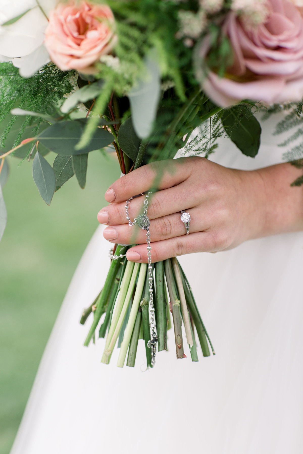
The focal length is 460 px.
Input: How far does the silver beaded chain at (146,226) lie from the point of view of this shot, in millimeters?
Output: Its depth is about 406 mm.
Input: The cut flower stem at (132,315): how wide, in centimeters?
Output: It measures about 0.6 cm.
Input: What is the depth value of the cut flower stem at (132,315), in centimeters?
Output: The camera is 42.4 cm from the cut flower stem at (132,315).
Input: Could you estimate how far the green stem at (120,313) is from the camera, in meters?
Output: 0.432 m, roughly.
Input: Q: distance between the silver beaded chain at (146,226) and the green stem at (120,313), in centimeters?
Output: ~8.8 cm
